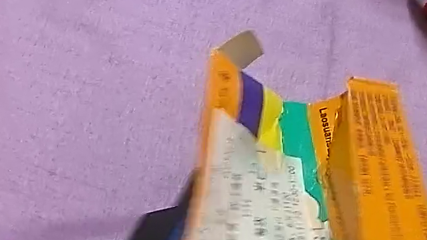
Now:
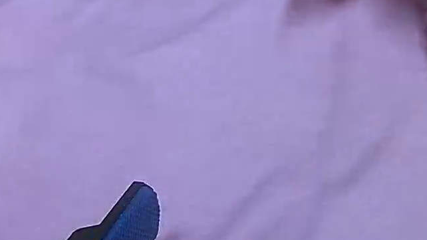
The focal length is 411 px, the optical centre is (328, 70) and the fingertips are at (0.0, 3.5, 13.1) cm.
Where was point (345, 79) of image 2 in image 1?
[335, 41]
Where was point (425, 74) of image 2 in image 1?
[412, 44]
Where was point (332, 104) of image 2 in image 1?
[322, 67]
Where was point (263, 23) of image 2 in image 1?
out of view
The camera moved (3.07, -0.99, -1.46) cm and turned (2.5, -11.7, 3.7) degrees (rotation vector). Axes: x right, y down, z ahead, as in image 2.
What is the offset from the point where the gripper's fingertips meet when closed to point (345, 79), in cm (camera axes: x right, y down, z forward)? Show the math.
In image 1: (335, 41)
Lens distortion: small
With the camera's turn undone = (335, 41) rotated by (-2.5, 11.7, -3.7) degrees = (419, 55)
Disparity in x = 419 - 345 = 74 px
Pixels from centre = 419 - 328 = 91 px
Depth = (focal length * move right - pixels from centre * move ahead) / disparity = (411 * 3.07 - 91 * (-1.46)) / 74 = (1261.77 - (-132.86)) / 74 = 1394.63 / 74 = 18.8 cm
Right of the camera = (x - centre x) * depth / focal length = (345 - 328) * 18.8 / 411 = 0.8 cm
Down from the camera = (y - centre y) * depth / focal length = (79 - 70) * 18.8 / 411 = 0.4 cm
Offset = (right, down, depth) - fingertips = (0.8, 0.4, 18.8) - (0.0, 3.5, 13.1) = (0.8, -3.1, 5.7) cm
Is that point where the fingertips would close? no
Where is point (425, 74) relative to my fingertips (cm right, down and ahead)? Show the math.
In image 1: (412, 44)
Lens distortion: small
With the camera's turn undone = (412, 44) rotated by (-2.5, 11.7, -3.7) degrees = (503, 52)
Disparity in x = 503 - 425 = 78 px
Pixels from centre = 503 - 328 = 175 px
Depth = (focal length * move right - pixels from centre * move ahead) / disparity = (411 * 3.07 - 175 * (-1.46)) / 78 = (1261.77 - (-255.5)) / 78 = 1517.27 / 78 = 19.5 cm
Right of the camera = (x - centre x) * depth / focal length = (425 - 328) * 19.5 / 411 = 4.6 cm
Down from the camera = (y - centre y) * depth / focal length = (74 - 70) * 19.5 / 411 = 0.2 cm
Offset = (right, down, depth) - fingertips = (4.6, 0.2, 19.5) - (0.0, 3.5, 13.1) = (4.6, -3.3, 6.4) cm
Is that point where the fingertips would close? no
